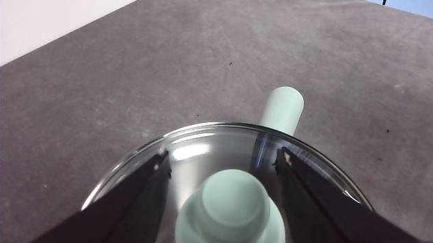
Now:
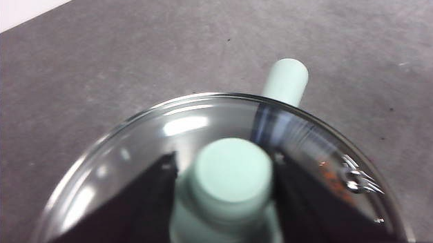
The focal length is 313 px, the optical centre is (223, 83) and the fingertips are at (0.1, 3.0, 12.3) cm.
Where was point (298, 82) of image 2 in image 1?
[294, 110]
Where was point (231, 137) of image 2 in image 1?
[231, 168]
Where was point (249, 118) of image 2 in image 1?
[249, 145]
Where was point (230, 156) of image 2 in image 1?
[230, 187]
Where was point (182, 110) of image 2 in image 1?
[188, 138]
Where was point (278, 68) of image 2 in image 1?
[275, 96]
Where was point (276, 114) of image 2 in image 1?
[274, 142]
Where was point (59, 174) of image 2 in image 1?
[70, 195]
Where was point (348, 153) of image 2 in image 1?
[339, 180]
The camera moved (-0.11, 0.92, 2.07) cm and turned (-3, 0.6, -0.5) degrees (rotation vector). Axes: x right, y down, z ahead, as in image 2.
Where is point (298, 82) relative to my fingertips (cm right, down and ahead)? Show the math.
Same point in image 1: (294, 110)
Lens distortion: small
With the camera's turn undone = (294, 110) rotated by (3, -0.6, 0.5) degrees = (290, 94)
Shift in y = 94 - 82 = 12 px
Pixels from centre = 94 - 83 = 11 px
Depth = (focal length * move down - pixels from centre * move ahead) / shift = (313 * 0.92 - 11 * 2.07) / 12 = (287.96 - 22.77) / 12 = 265.19 / 12 = 22.1 cm
Right of the camera = (x - centre x) * depth / focal length = (298 - 223) * 22.1 / 313 = 5.3 cm
Down from the camera = (y - centre y) * depth / focal length = (82 - 83) * 22.1 / 313 = -0.1 cm
Offset = (right, down, depth) - fingertips = (5.3, -0.1, 22.1) - (0.1, 3.0, 12.3) = (5.2, -3.1, 9.8) cm
Is that point where the fingertips would close? no
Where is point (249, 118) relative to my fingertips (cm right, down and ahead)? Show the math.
Same point in image 1: (249, 145)
Lens distortion: small, but the point shifts too little to triangulate reliably
Depth by eye ≈ 17.8 cm
Right of the camera = (x - centre x) * depth / focal length = (249 - 223) * 17.8 / 313 = 1.5 cm
Down from the camera = (y - centre y) * depth / focal length = (118 - 83) * 17.8 / 313 = 2.0 cm
Offset = (right, down, depth) - fingertips = (1.5, 2.0, 17.8) - (0.1, 3.0, 12.3) = (1.4, -1.0, 5.5) cm
Is that point where the fingertips would close? no
